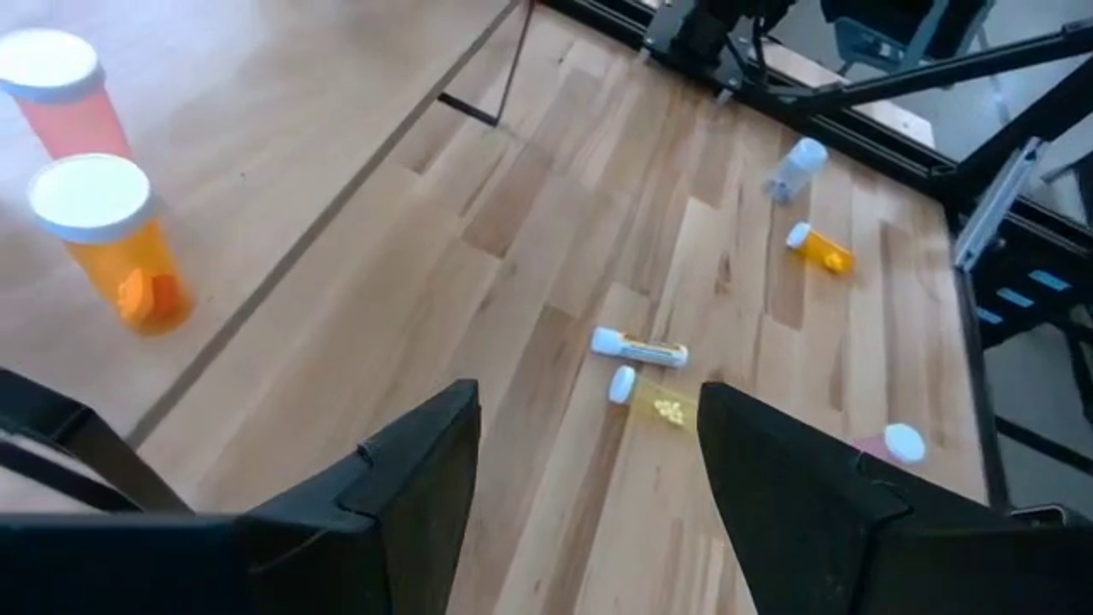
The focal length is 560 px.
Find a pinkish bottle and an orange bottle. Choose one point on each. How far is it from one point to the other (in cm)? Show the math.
Pinkish bottle: at (52, 69), depth ~ 16.2 cm
Orange bottle: at (93, 199), depth ~ 14.4 cm
Difference across the image ~ 5.0 cm
Depth difference = 16.2 - 14.4 = 1.8 cm
Distance = sqrt(difference across the image**2 + depth difference**2) = sqrt(5.0**2 + 1.8**2) = 5.3 cm
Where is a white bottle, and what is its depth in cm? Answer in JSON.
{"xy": [803, 163], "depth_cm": 54.9}
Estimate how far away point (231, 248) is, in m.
0.215
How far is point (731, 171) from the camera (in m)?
0.585
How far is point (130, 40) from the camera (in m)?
0.253
